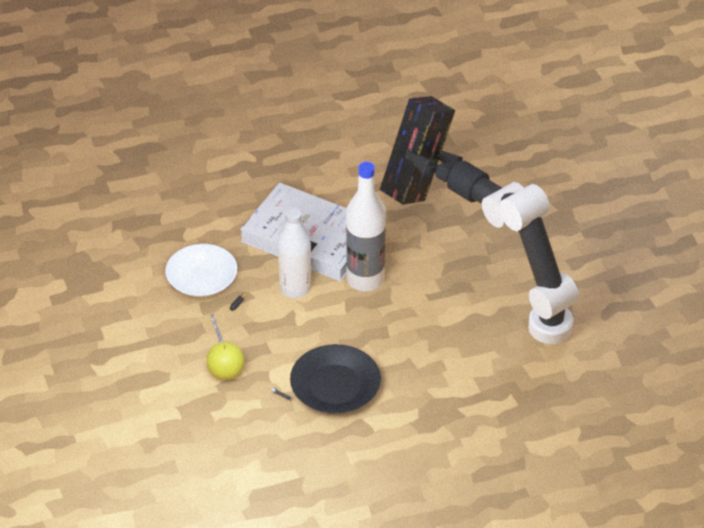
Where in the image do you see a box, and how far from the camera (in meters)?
(421,141), 3.893 meters

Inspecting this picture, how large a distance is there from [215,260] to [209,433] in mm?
437

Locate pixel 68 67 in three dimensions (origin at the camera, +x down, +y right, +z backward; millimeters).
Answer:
(-438, -632, -4389)

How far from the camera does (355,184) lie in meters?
4.127

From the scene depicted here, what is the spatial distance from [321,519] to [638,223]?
99.2 cm

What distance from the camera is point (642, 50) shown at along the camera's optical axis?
174.59 inches

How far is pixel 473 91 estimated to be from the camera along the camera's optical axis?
14.226ft

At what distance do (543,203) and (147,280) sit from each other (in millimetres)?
815

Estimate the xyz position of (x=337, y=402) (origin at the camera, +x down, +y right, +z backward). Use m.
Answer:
(0.260, -0.027, -3.705)

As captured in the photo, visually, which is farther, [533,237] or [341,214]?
[341,214]

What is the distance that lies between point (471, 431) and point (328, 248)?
0.519m

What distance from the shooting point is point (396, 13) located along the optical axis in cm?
452.5

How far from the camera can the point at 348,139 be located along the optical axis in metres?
4.225

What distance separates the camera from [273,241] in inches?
155.88

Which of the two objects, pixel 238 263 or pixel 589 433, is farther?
pixel 238 263

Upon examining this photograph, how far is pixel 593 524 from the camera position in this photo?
3.513 meters

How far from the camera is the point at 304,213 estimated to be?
4016mm

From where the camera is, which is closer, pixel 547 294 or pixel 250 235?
pixel 547 294
